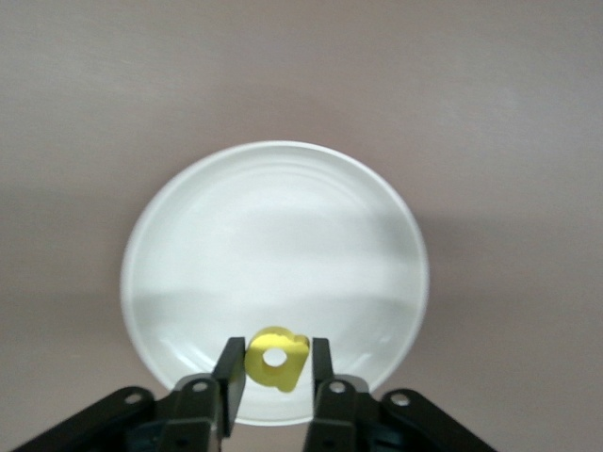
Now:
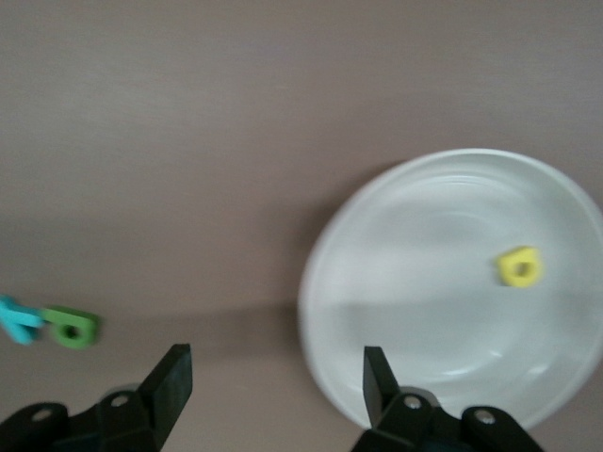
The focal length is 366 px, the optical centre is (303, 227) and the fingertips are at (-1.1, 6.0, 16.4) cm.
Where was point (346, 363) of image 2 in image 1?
[171, 340]
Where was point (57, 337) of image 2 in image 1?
out of view
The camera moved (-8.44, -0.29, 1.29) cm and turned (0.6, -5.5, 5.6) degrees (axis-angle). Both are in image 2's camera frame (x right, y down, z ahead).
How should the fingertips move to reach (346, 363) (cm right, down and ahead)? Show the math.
Match in image 1: (171, 340)
Lens distortion: small
Corrected for the turn = (171, 340) rotated by (-0.6, 5.5, -5.6) degrees = (220, 351)
Parallax in x = 220 − 346 = -126 px
Pixels from centre = 220 − 303 = -83 px
Depth = (focal length × move right − pixels from centre × move ahead) ÷ parallax = (366 × (-8.44) − (-83) × 1.29) ÷ (-126) = (-3089.04 − (-107.07)) ÷ (-126) = -2981.97 ÷ (-126) = 23.7 cm
Right of the camera = (x − centre x) × depth ÷ focal length = (346 − 303) × 23.7 ÷ 366 = 2.8 cm
Down from the camera = (y − centre y) × depth ÷ focal length = (363 − 227) × 23.7 ÷ 366 = 8.8 cm
Offset = (right, down, depth) − fingertips = (2.8, 8.8, 23.7) − (-1.1, 6.0, 16.4) = (3.9, 2.8, 7.3) cm
Between the fingers? no
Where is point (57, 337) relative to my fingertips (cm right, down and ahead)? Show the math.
Match in image 1: out of view, so can't triangulate
Estimated depth ≈ 24.0 cm
Right of the camera ≈ -16.4 cm
Down from the camera ≈ 7.3 cm
Offset = (right, down, depth) − fingertips = (-16.4, 7.3, 24.0) − (-1.1, 6.0, 16.4) = (-15.3, 1.3, 7.6) cm
Between the fingers? no
